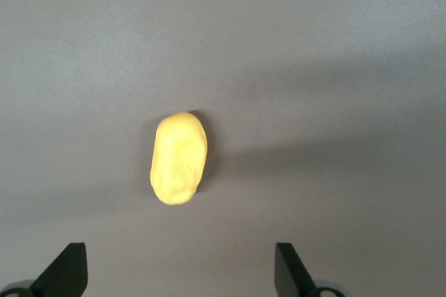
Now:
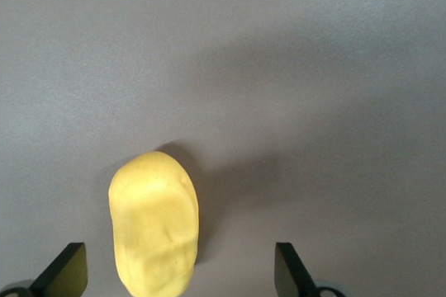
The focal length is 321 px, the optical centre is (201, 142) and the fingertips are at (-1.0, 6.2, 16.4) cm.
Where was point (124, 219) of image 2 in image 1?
[162, 148]
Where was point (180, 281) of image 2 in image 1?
[188, 191]
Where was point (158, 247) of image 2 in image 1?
[180, 168]
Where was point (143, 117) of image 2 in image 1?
[182, 90]
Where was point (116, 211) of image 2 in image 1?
[159, 142]
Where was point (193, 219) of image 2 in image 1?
[203, 157]
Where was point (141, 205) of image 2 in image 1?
[176, 143]
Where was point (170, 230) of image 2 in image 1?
[189, 160]
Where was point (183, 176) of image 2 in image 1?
[203, 131]
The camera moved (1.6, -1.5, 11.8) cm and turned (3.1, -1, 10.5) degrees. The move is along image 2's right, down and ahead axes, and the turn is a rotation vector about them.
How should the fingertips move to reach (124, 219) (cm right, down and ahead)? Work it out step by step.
In image 1: (162, 148)
Lens distortion: small
With the camera's turn undone = (162, 148) rotated by (-3.1, 1, -10.5) degrees = (171, 172)
Parallax in x = 171 - 124 = 47 px
Pixels from centre = 171 - 201 = -30 px
Depth = (focal length * move right - pixels from centre * move ahead) / parallax = (321 * 1.6 - (-30) * 11.8) / 47 = (513.6 - (-354)) / 47 = 867.6 / 47 = 18.5 cm
Right of the camera = (x - centre x) * depth / focal length = (124 - 201) * 18.5 / 321 = -4.4 cm
Down from the camera = (y - centre y) * depth / focal length = (219 - 142) * 18.5 / 321 = 4.4 cm
From the fingertips = (right, down, depth) - fingertips = (-4.4, 4.4, 18.5) - (-1.0, 6.2, 16.4) = (-3.4, -1.8, 2.1) cm
Would closing now pinch that exact spot? no
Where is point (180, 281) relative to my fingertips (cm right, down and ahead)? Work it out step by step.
In image 1: (188, 191)
Lens distortion: small
With the camera's turn undone = (188, 191) rotated by (-3.1, 1, -10.5) degrees = (204, 210)
Parallax in y = 210 - 281 = -71 px
Pixels from centre = 210 - 142 = 68 px
Depth = (focal length * move down - pixels from centre * move ahead) / parallax = (321 * (-1.5) - 68 * 11.8) / (-71) = (-481.5 - 802.4) / (-71) = -1283.9 / (-71) = 18.1 cm
Right of the camera = (x - centre x) * depth / focal length = (180 - 201) * 18.1 / 321 = -1.2 cm
Down from the camera = (y - centre y) * depth / focal length = (281 - 142) * 18.1 / 321 = 7.8 cm
From the fingertips = (right, down, depth) - fingertips = (-1.2, 7.8, 18.1) - (-1.0, 6.2, 16.4) = (-0.2, 1.6, 1.7) cm
Would closing now pinch that exact spot? maybe
